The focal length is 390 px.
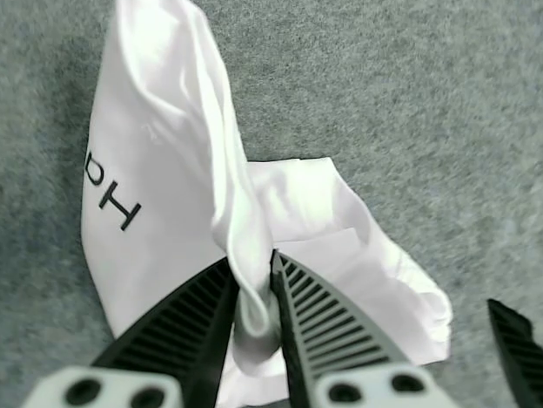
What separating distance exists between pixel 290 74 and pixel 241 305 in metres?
0.175

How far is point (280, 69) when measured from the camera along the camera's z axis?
0.250 metres

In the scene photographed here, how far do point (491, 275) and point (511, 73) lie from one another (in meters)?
0.129

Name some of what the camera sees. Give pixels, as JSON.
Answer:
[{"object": "white shirt", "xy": [165, 195]}]

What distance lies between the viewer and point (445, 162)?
0.241 meters

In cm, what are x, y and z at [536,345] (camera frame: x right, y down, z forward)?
(8.2, 4.3, 12.1)

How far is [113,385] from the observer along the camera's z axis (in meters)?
0.071

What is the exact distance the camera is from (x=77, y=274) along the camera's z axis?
22.7 cm

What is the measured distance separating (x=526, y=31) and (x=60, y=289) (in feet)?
1.088

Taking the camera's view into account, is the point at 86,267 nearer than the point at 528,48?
Yes

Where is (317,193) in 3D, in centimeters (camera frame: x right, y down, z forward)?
(2.6, -0.6, 22.4)

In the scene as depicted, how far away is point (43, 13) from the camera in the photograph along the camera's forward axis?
10.04 inches

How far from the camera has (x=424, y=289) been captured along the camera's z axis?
210 millimetres

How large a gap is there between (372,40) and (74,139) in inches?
7.77

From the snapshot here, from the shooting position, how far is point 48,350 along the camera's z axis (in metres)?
0.220

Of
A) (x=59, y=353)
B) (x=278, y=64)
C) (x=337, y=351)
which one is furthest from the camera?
(x=278, y=64)

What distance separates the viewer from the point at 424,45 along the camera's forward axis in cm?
25.5

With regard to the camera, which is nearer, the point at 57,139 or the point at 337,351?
the point at 337,351
